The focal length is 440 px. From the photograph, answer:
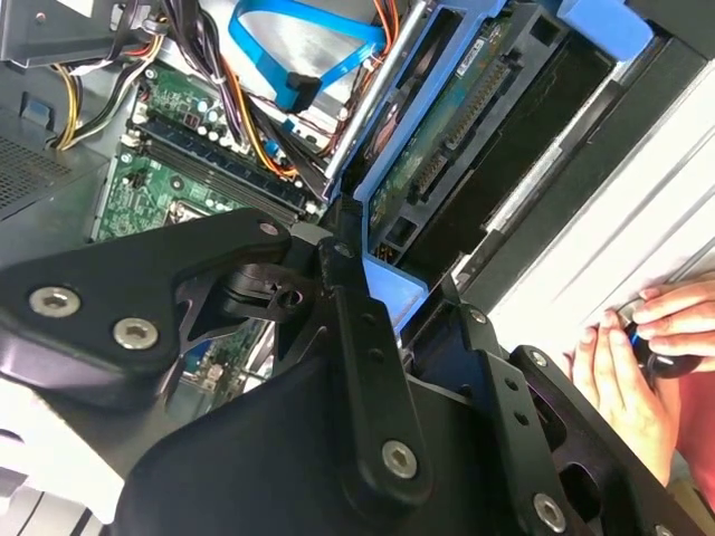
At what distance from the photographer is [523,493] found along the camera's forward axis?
0.070 m

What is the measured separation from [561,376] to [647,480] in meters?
0.029

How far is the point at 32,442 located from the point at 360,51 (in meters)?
0.262

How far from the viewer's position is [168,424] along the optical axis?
7.0cm

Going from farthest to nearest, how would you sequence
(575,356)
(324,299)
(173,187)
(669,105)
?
(575,356) → (173,187) → (669,105) → (324,299)

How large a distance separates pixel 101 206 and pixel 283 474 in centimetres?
39.8

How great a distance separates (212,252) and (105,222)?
1.163ft

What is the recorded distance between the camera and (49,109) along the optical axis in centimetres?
35.1

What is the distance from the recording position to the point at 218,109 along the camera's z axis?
1.091 ft

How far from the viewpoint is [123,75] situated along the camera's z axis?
0.323 m

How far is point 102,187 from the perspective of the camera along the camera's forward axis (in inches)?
14.98

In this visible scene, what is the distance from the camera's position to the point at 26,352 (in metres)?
0.061

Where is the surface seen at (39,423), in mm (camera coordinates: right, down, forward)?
(-46, 23, 64)

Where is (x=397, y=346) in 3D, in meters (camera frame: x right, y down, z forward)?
(0.008, 0.016, 0.089)

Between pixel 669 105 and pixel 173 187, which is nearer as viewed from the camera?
pixel 669 105

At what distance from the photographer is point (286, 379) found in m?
0.079

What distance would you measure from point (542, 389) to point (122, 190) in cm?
37.1

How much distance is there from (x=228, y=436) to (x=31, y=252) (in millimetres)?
335

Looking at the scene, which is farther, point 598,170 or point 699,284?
point 699,284

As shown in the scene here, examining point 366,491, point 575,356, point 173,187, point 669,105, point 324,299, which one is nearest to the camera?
point 366,491

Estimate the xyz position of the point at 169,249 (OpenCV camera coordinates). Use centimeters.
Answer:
(-3.7, -0.3, 8.8)

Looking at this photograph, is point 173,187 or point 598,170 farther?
point 173,187

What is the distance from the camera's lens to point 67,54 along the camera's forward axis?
226 mm
